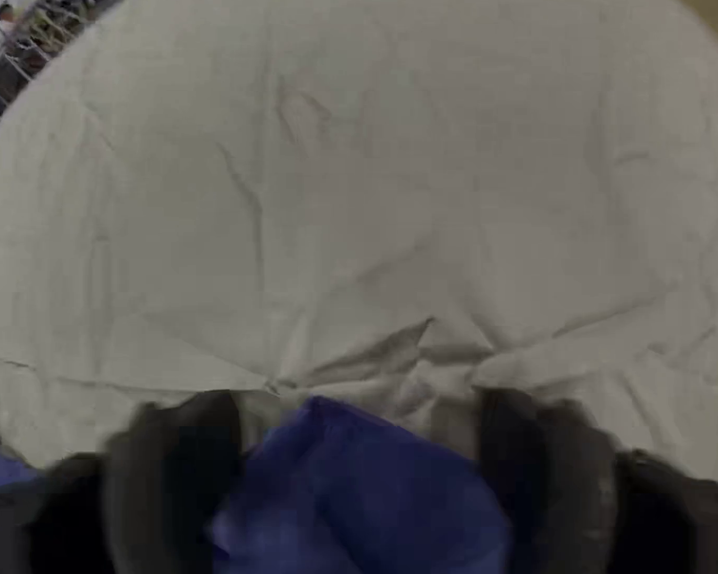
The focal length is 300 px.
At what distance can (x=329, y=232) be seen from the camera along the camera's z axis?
0.394 ft

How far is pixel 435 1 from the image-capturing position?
0.135 meters

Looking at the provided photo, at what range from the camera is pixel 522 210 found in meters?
0.110

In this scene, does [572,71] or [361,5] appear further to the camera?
[361,5]

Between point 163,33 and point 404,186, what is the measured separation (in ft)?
0.985

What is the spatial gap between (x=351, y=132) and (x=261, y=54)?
9.9 cm

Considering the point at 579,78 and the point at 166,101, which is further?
the point at 166,101

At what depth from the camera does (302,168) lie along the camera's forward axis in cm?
12.4

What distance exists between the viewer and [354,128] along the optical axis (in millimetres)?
124

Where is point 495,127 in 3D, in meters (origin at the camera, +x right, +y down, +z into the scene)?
(0.064, -0.073, 0.115)

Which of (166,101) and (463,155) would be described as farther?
(166,101)

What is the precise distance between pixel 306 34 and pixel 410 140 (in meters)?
0.113

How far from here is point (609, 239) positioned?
0.102 meters

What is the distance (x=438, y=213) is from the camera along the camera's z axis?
0.384 feet

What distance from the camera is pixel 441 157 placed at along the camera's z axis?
0.117 metres

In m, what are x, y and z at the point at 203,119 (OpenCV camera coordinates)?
(-0.091, -0.095, 0.139)

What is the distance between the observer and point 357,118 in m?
0.124

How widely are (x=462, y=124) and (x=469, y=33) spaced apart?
0.081 meters

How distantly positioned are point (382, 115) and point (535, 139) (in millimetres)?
74

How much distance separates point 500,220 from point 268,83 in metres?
0.143

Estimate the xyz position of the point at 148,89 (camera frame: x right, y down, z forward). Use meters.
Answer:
(-0.165, -0.147, 0.156)
